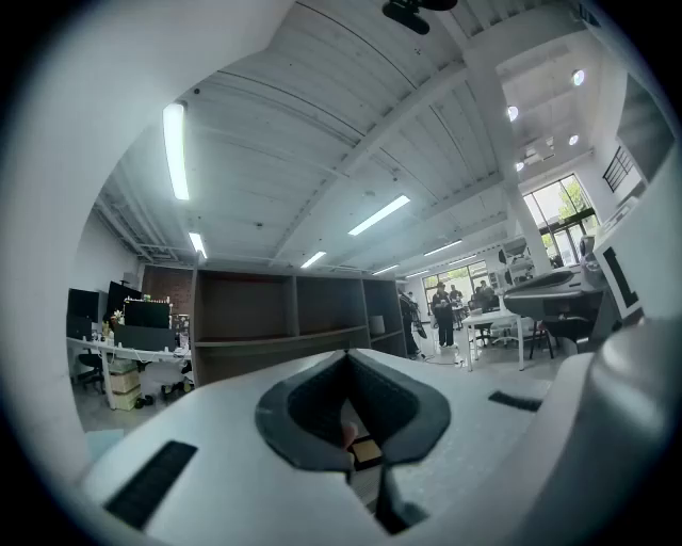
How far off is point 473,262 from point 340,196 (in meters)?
3.923

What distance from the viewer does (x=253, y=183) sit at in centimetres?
190.5

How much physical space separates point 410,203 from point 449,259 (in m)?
2.469

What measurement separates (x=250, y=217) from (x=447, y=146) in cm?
322.3

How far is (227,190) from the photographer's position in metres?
1.897

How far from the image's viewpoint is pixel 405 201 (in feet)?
6.526

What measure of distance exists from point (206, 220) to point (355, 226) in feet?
8.975

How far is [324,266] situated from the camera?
15.348 ft

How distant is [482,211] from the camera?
288.5cm

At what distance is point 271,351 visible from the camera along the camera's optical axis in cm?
52.8

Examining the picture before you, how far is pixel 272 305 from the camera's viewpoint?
0.589 m

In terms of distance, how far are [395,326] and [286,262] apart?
406.6 centimetres

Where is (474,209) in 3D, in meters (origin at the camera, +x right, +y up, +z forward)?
(2.957, 1.377, 2.828)

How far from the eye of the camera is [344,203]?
8.359 feet

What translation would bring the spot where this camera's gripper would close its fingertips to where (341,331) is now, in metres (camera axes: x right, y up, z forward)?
(-0.007, -0.173, 0.477)

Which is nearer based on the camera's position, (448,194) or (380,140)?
(380,140)

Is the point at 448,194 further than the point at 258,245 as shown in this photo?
No

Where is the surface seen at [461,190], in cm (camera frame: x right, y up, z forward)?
(219.4, 148.0, 233.4)

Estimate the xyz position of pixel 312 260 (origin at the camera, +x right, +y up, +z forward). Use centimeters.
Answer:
(-70.7, 27.0, 393.8)

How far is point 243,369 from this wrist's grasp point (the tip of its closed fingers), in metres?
0.572

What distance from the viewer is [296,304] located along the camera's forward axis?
1.700ft

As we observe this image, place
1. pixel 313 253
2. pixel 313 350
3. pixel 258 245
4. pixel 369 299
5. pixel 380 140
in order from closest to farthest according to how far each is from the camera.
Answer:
pixel 313 350, pixel 369 299, pixel 380 140, pixel 258 245, pixel 313 253

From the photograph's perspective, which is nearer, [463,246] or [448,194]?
[448,194]

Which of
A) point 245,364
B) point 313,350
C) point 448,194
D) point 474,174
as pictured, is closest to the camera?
point 245,364

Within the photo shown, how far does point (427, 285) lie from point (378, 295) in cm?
365.4

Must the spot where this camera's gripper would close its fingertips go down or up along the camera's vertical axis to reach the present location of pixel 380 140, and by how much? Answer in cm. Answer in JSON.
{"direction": "up", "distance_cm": 138.8}

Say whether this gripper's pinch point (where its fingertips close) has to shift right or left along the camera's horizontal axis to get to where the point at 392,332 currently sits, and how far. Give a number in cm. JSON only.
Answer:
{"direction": "right", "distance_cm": 24.9}
